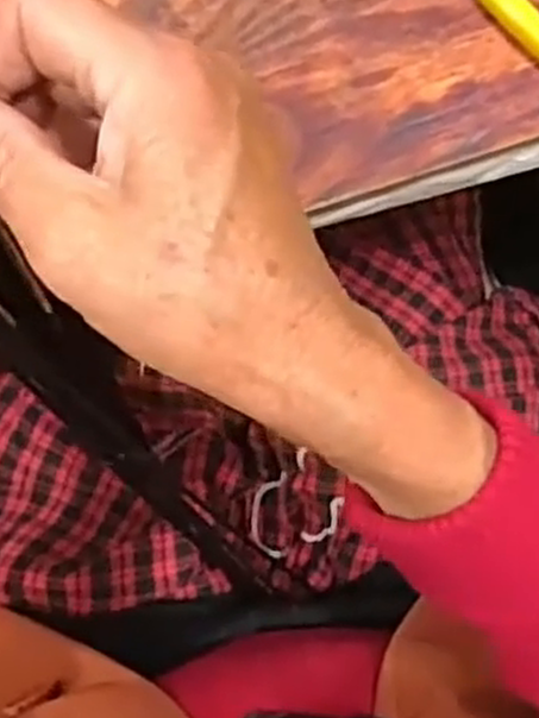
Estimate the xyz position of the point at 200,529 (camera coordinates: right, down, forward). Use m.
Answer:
(-0.037, 0.093, 0.519)

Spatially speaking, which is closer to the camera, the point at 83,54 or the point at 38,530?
the point at 83,54

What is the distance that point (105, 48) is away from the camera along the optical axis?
23.0cm

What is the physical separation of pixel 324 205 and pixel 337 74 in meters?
0.054

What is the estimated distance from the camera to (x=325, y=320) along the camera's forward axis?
23.7cm

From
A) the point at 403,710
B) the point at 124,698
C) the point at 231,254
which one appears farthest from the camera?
the point at 124,698

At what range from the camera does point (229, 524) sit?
20.92 inches

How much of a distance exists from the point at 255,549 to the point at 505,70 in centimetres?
29.0

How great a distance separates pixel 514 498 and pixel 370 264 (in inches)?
14.32

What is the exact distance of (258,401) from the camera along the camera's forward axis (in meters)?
0.236

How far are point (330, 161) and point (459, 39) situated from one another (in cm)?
7.2

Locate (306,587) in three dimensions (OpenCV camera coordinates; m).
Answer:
(0.021, 0.132, 0.545)

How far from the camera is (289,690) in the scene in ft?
1.321

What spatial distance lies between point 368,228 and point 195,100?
0.379 metres

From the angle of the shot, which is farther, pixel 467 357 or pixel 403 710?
pixel 467 357

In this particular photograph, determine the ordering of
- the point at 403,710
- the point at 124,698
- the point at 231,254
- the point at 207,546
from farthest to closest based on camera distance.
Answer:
the point at 207,546 > the point at 124,698 > the point at 403,710 > the point at 231,254

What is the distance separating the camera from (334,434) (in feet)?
0.776

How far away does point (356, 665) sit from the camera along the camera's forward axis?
16.24 inches

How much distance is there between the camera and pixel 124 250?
22.6 centimetres

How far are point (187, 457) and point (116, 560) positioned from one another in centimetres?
7.1

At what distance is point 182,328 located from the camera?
0.230 meters

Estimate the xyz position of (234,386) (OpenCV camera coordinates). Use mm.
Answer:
(-8, 7, 235)

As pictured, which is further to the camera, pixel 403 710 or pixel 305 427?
pixel 403 710
